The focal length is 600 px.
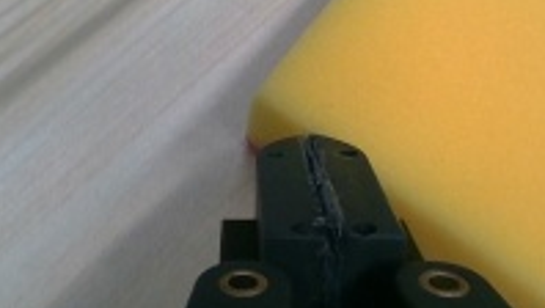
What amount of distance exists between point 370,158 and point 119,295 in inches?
2.30

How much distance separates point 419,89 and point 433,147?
12 mm

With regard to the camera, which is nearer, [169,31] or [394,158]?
[394,158]

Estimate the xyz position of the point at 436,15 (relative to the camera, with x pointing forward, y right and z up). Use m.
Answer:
(0.119, 0.032, 0.028)

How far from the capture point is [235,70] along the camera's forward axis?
0.466 feet

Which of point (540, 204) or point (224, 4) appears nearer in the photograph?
point (540, 204)

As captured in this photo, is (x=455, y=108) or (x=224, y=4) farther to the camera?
(x=224, y=4)

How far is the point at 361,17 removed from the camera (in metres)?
0.116

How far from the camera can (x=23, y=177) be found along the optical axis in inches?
5.00

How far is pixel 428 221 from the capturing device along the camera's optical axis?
0.354 feet

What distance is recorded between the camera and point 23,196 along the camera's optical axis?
0.126 metres

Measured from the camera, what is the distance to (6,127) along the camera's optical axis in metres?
0.130

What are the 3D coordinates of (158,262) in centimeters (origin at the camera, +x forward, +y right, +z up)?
(12.5, -2.4, -2.3)

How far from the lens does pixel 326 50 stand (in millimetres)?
112

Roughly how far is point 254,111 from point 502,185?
0.152 ft

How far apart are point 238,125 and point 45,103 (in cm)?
4.4

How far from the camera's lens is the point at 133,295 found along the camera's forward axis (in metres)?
0.122

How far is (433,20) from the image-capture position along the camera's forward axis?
0.118m

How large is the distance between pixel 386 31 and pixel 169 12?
57 mm

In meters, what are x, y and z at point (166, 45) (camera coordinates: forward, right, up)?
(0.142, -0.025, 0.026)
